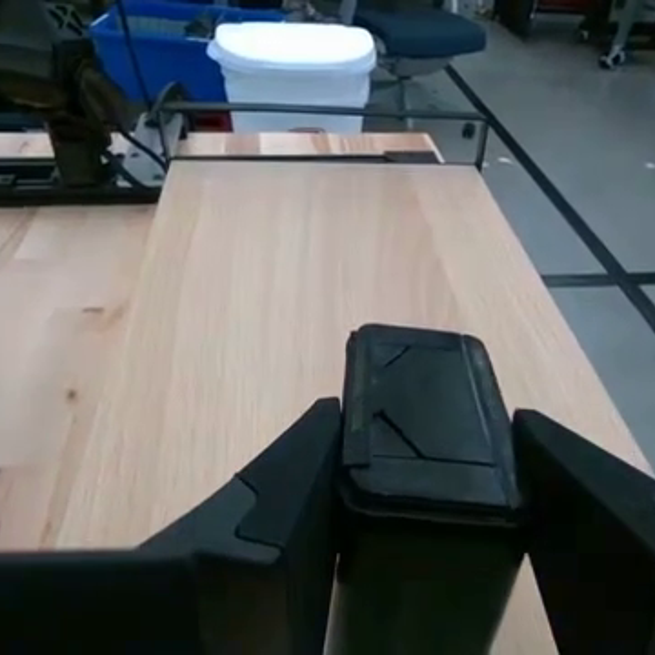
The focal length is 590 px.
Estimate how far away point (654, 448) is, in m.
1.440
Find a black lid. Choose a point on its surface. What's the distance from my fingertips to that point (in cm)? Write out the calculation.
Where the fingertips would meet: at (432, 432), depth ≈ 10.9 cm
Black lid: at (428, 455), depth ≈ 9.3 cm
Forward = object depth − fingertip depth = 9.3 − 10.9 = -1.6 cm
Right of the fingertips ≈ -0.2 cm
Down from the fingertips ≈ 0.1 cm
Distance = √(forward² + right² + down²) = √((-1.6)² + (-0.2)² + 0.1²) = 1.6 cm
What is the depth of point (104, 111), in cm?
55.9
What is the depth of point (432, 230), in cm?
32.8
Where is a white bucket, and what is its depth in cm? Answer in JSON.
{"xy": [290, 62], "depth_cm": 154.8}
